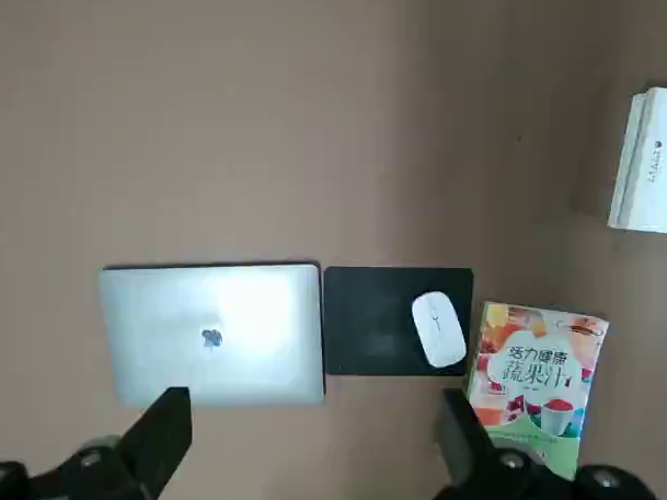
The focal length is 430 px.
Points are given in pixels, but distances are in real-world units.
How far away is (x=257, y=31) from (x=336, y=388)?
0.50m

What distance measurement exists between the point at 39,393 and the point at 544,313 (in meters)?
0.75

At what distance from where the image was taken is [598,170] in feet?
1.82

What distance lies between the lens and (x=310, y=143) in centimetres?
55.7

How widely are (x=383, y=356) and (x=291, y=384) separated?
0.14 m

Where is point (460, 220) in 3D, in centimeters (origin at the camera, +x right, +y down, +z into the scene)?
(17.2, -4.0, 57.3)

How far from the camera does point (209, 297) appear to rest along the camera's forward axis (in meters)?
0.59

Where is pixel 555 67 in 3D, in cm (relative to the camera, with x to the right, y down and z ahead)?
(28.2, -23.2, 53.3)

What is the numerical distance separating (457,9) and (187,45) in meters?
0.34

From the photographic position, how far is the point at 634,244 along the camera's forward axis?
57.5 cm

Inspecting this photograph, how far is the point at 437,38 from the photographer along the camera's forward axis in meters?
0.53

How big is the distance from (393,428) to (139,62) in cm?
61.6

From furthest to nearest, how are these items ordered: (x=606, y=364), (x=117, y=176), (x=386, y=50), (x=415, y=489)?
(x=415, y=489) > (x=606, y=364) > (x=117, y=176) > (x=386, y=50)

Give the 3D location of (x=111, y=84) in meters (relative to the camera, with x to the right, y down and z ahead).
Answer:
(-0.284, -0.211, 0.547)

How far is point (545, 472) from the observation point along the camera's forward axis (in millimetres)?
95

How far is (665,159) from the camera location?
512mm

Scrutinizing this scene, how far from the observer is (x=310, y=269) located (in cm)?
58.2

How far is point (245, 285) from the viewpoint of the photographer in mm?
588

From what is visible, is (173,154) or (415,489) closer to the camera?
(173,154)

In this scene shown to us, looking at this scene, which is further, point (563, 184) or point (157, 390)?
point (157, 390)

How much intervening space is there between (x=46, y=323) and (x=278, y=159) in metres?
0.41

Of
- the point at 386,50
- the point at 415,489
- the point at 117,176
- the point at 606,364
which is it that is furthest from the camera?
the point at 415,489

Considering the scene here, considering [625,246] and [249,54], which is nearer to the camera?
[249,54]
